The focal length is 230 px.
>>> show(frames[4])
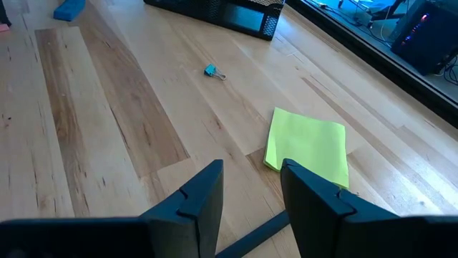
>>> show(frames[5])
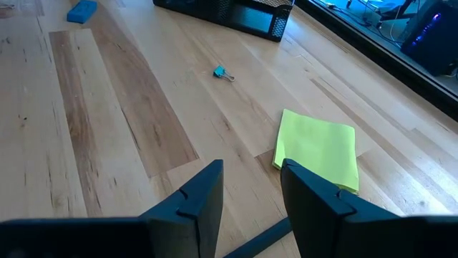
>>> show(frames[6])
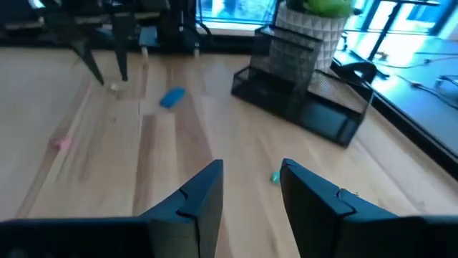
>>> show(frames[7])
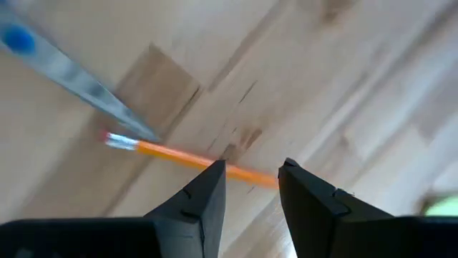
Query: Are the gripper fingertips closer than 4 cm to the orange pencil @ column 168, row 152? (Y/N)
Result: N.
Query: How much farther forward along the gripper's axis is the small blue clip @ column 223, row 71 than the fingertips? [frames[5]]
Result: 18.4 cm.
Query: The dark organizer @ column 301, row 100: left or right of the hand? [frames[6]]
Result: Right.
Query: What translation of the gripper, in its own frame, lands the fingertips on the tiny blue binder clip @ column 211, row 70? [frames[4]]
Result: 3.7 cm left / 2.5 cm up / 18.0 cm forward.
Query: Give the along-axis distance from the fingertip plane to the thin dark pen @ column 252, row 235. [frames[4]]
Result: 3.1 cm.
